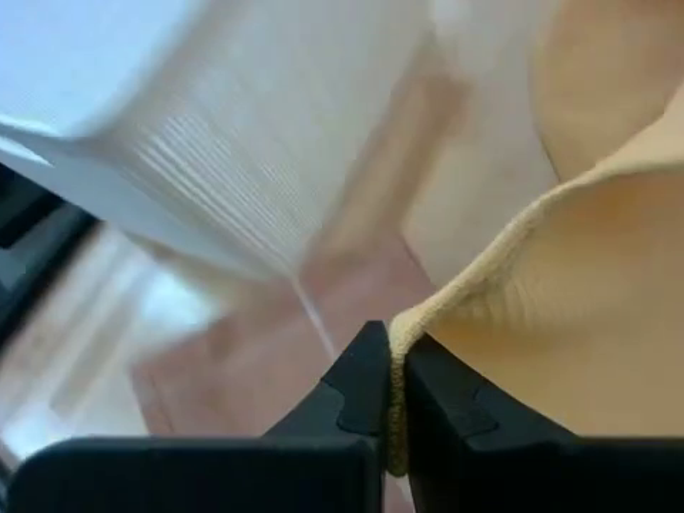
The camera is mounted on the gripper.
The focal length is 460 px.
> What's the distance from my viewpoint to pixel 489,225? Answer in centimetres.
Around 35.7 cm
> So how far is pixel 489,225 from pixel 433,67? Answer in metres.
Around 0.189 m
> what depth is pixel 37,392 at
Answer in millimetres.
Around 432 mm
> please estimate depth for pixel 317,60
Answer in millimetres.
Around 327 mm
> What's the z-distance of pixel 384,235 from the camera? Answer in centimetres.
Around 38.5 cm
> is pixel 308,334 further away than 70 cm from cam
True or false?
False
